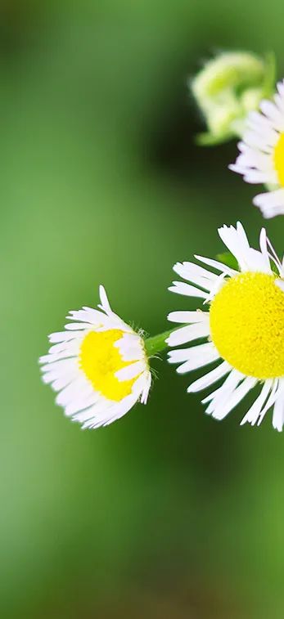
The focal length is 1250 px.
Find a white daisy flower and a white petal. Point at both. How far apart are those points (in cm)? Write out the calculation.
White daisy flower: pixel (96, 366), depth ≈ 12.7 cm
White petal: pixel (194, 356), depth ≈ 12.1 cm
Difference across the image ≈ 1.0 cm
Depth difference = 12.7 - 12.1 = 0.6 cm
Straight-line distance = √(difference across the image² + depth difference²) = √(1.0² + 0.6²) = 1.2 cm
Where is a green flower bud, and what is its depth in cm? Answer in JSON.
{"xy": [231, 92], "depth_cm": 15.6}
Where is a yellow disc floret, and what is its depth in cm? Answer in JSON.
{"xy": [105, 364], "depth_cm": 12.7}
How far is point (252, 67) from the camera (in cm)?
15.5
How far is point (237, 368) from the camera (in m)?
0.120
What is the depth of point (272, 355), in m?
0.117
